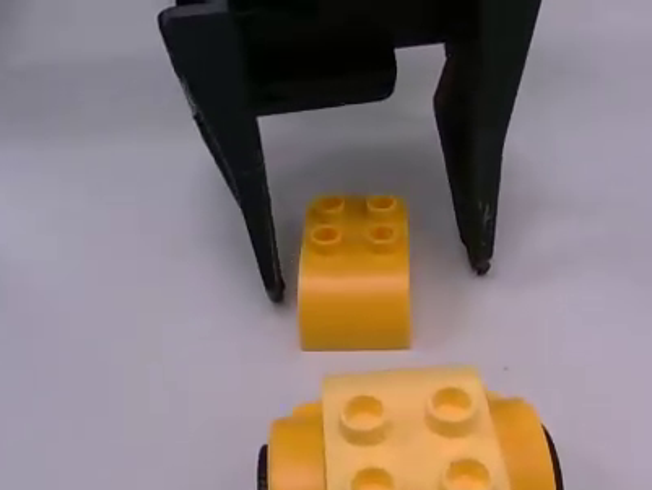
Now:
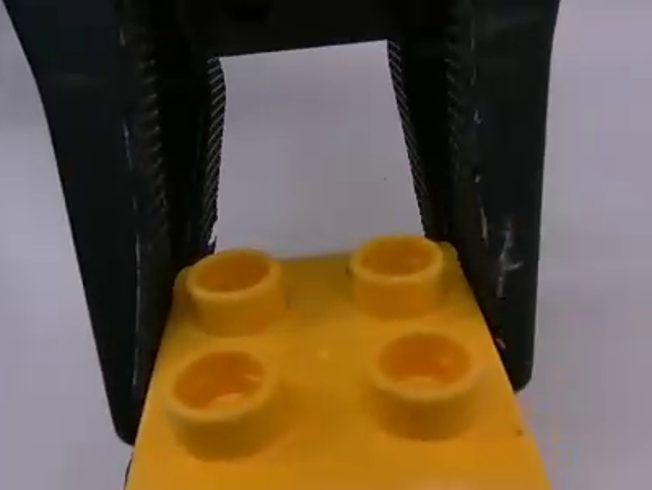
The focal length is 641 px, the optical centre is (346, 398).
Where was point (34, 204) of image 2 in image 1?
[78, 224]
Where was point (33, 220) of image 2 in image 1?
[81, 240]
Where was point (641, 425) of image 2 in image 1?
[625, 407]
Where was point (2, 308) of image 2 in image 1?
[73, 325]
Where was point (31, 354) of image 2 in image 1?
[110, 365]
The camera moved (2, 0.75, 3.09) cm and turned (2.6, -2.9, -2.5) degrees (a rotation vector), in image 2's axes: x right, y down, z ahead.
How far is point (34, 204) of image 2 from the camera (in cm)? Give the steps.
Match in image 1: (78, 224)
Lens distortion: small
With the camera's turn undone = (78, 224) rotated by (-2.6, 2.9, 2.5) degrees = (125, 247)
Shift in x = 125 - 34 = 91 px
Pixels from centre = 125 - 346 = -221 px
Depth = (focal length * move right - pixels from centre * move ahead) / shift = (641 * 2 - (-221) * 3.09) / 91 = (1282 - (-682.89)) / 91 = 1964.89 / 91 = 21.6 cm
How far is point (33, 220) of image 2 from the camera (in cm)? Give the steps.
Match in image 1: (81, 240)
Lens distortion: small
With the camera's turn undone = (81, 240) rotated by (-2.6, 2.9, 2.5) degrees = (127, 263)
Shift in x = 127 - 33 = 94 px
Pixels from centre = 127 - 346 = -219 px
Depth = (focal length * move right - pixels from centre * move ahead) / shift = (641 * 2 - (-219) * 3.09) / 94 = (1282 - (-676.71)) / 94 = 1958.71 / 94 = 20.8 cm
